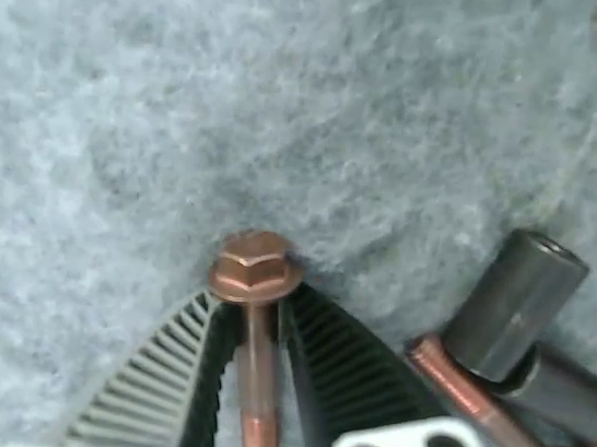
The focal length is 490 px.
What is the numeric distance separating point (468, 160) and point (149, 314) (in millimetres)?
78

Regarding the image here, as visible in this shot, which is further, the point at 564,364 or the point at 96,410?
the point at 564,364

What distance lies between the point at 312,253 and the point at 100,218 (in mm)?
46

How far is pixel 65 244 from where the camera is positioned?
105 mm

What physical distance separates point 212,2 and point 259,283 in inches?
2.18

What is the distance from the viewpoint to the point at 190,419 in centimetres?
8.2

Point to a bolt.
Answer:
(259,385)

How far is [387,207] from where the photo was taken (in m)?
0.108

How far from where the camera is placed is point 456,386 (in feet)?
0.393

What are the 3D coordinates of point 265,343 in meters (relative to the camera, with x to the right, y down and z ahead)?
(-0.008, 0.028, 0.115)

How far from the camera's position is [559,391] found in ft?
0.378

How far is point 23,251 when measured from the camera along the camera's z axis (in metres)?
0.106

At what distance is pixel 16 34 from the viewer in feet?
0.295

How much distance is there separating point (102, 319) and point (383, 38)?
0.280 ft

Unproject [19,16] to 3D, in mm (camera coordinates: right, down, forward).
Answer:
(-50, -37, 89)

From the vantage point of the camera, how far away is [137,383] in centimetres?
8.9
